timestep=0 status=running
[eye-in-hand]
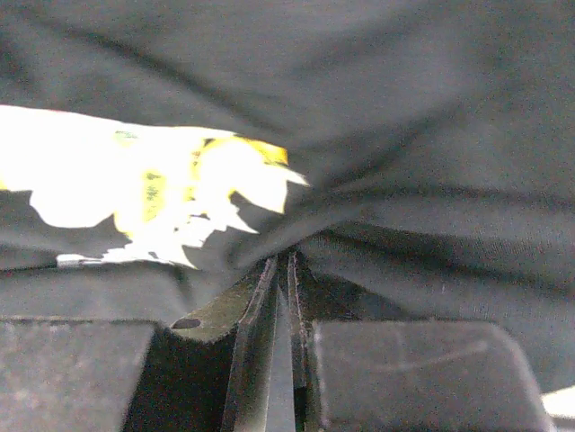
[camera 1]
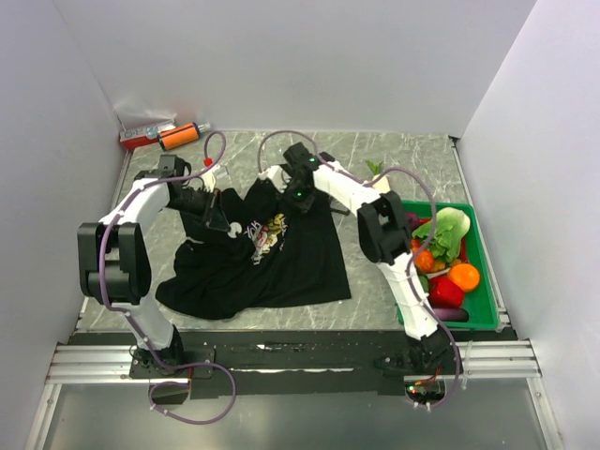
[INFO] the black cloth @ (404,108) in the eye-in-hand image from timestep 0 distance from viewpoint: 11.7 cm.
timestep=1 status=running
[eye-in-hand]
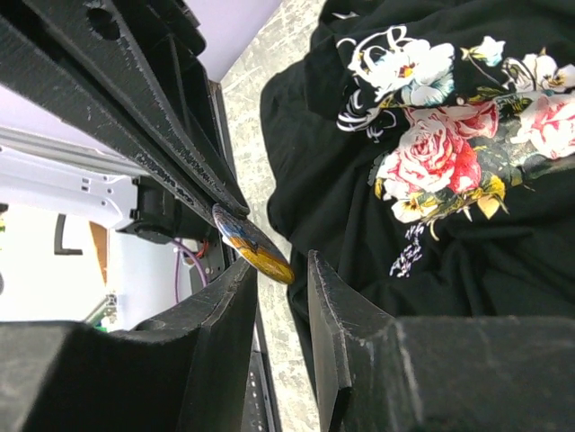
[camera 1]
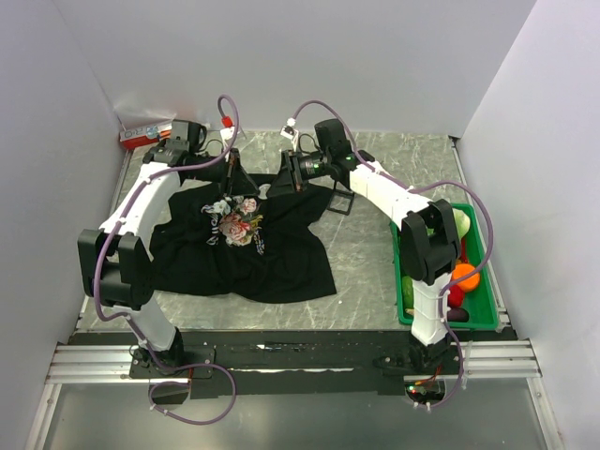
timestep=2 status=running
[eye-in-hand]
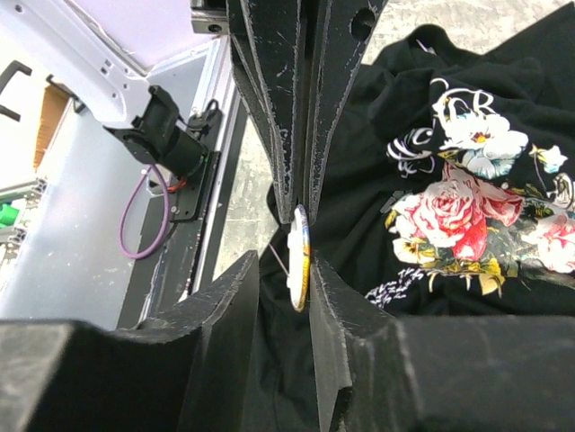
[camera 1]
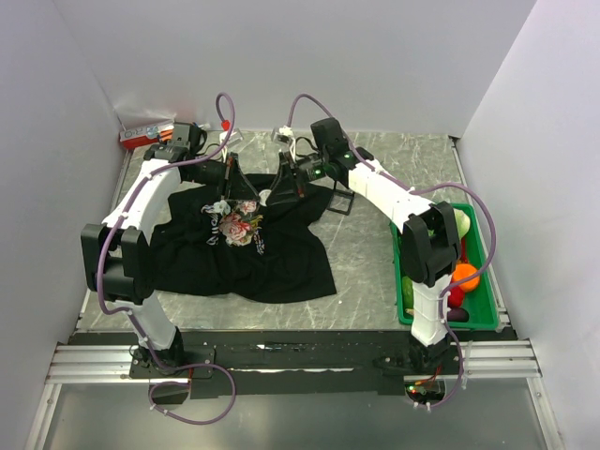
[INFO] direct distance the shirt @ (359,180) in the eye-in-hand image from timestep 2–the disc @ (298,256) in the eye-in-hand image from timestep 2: 26.9 cm.
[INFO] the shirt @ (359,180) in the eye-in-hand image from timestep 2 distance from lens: 38.8 cm.
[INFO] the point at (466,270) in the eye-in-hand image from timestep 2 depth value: 30.8 cm.
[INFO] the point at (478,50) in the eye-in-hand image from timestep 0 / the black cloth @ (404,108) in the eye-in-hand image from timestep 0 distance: 2.8 cm.
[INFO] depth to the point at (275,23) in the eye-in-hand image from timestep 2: 10.5 cm.
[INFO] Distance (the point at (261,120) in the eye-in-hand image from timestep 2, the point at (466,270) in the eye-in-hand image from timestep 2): 24.0 cm.
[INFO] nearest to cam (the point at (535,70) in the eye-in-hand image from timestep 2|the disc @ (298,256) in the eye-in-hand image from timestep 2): The disc @ (298,256) in the eye-in-hand image from timestep 2.
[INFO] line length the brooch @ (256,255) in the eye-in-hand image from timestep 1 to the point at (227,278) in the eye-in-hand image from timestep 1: 1.9 cm.
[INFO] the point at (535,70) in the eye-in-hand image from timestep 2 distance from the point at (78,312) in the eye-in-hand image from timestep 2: 67.5 cm.
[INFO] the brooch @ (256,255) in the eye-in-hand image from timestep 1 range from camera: 12.6 cm.
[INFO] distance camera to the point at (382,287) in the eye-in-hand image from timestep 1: 32.1 cm.
